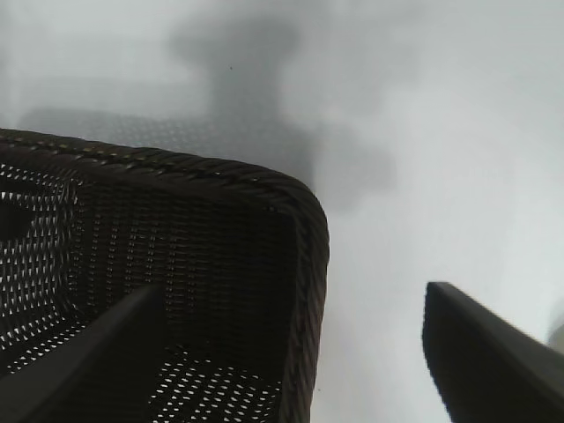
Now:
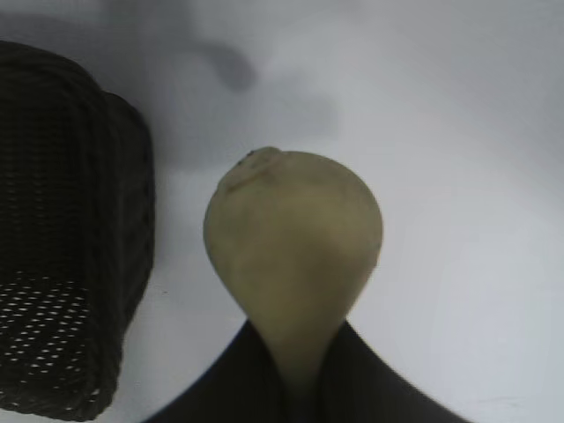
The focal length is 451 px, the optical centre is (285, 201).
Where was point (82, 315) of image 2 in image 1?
[246, 405]
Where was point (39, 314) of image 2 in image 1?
[207, 399]
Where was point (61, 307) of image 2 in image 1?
[226, 394]
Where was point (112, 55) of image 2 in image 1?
[291, 162]
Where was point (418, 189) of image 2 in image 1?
out of view
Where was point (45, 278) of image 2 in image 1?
[210, 363]
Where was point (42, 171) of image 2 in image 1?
[220, 261]
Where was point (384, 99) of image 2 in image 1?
out of view
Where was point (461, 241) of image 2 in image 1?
out of view
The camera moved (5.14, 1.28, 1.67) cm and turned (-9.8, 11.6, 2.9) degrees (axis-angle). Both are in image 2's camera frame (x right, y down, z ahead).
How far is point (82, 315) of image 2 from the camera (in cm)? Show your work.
In image 1: (246, 405)
Lens distortion: small
Without the rotation = (246, 405) rotated by (9.8, -11.6, -2.9) degrees = (165, 327)
Shift in x = 165 - 82 = 83 px
Pixels from centre = 165 - 285 = -120 px
Depth = (focal length * move right - pixels from centre * move ahead) / shift = (451 * 5.14 - (-120) * 1.67) / 83 = (2318.14 - (-200.4)) / 83 = 2518.54 / 83 = 30.3 cm
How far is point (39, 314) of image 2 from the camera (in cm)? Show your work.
In image 1: (207, 399)
Lens distortion: small
Without the rotation = (207, 399) rotated by (9.8, -11.6, -2.9) degrees = (124, 326)
Shift in x = 124 - 39 = 85 px
Pixels from centre = 124 - 285 = -161 px
Depth = (focal length * move right - pixels from centre * move ahead) / shift = (451 * 5.14 - (-161) * 1.67) / 85 = (2318.14 - (-268.87)) / 85 = 2587.01 / 85 = 30.4 cm
